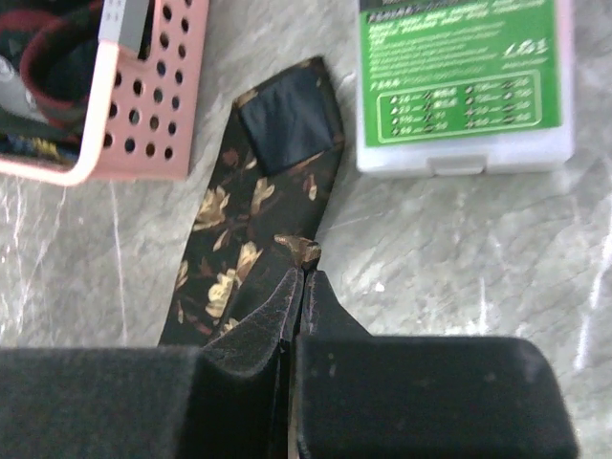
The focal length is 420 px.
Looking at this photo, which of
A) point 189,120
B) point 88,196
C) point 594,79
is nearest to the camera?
point 594,79

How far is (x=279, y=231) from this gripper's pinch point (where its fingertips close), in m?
0.071

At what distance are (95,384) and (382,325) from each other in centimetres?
19.9

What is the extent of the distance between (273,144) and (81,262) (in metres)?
0.181

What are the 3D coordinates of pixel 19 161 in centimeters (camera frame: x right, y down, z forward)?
(-14.7, -3.5, 21.7)

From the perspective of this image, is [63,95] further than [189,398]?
Yes

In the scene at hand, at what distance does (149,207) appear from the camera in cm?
28.1

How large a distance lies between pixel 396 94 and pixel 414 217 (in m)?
0.067

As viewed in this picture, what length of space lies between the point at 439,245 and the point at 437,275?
0.051 ft

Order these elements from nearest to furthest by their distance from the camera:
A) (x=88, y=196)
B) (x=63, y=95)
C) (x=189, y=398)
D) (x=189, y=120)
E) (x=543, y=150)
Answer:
(x=189, y=398) < (x=543, y=150) < (x=63, y=95) < (x=189, y=120) < (x=88, y=196)

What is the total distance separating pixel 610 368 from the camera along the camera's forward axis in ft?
0.585

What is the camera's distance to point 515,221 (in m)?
0.193

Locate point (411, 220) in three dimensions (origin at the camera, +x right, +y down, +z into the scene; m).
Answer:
(0.055, -0.005, 0.212)

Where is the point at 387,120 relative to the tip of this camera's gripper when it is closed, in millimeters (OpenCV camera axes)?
(34, -64, 25)

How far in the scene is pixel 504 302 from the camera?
0.195 m

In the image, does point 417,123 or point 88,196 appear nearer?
point 417,123

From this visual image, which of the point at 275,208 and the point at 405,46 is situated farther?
the point at 275,208

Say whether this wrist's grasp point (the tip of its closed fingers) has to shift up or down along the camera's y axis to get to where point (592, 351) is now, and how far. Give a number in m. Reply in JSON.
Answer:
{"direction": "down", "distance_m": 0.037}

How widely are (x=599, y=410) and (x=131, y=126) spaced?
0.852ft

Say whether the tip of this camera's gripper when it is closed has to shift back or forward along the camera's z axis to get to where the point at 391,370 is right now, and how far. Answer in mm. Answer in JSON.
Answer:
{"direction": "back", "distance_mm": 117}

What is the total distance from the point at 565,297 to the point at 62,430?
0.207 meters

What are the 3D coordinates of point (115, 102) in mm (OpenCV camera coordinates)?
(-90, -60, 199)

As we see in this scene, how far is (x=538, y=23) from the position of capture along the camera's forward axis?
5.91 inches

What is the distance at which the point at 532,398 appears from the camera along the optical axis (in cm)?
3.0

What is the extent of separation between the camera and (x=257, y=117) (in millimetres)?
228

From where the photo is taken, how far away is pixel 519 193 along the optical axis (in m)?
0.192

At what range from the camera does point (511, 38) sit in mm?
154
